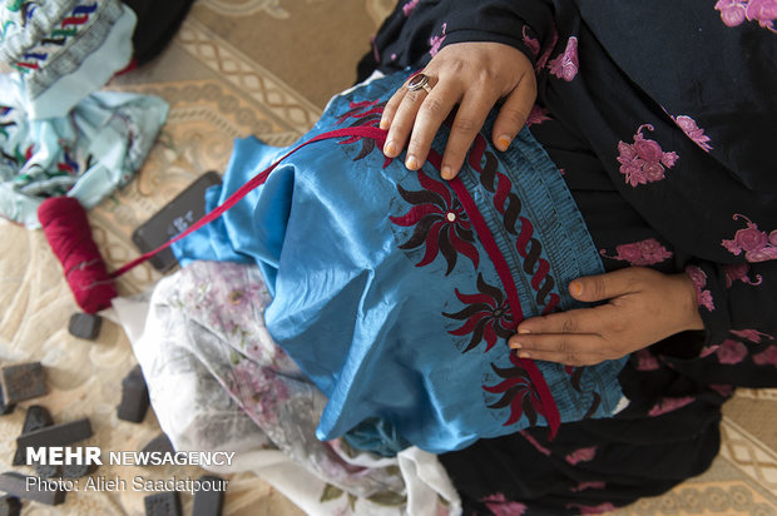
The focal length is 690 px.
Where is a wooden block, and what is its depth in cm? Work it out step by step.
Location: (55, 435)
Endpoints: (16, 443), (90, 427)
Size in pixels = √((90 − 16)² + (443 − 427)²) = 76 px
Actual size ≈ 8.6 cm
Depth = focal length × actual size ÷ size in pixels = 690 × 8.6 ÷ 76 = 78.1 cm
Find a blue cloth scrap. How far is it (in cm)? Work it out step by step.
Location: (411, 281)
Endpoints: (231, 164), (614, 408)
Size in pixels = √((614 − 231)² + (408 − 164)²) = 454 px
Actual size ≈ 39.2 cm
Depth = focal length × actual size ÷ size in pixels = 690 × 39.2 ÷ 454 = 59.6 cm
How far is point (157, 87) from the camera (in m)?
0.936
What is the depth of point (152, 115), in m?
0.909
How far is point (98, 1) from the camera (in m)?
0.831
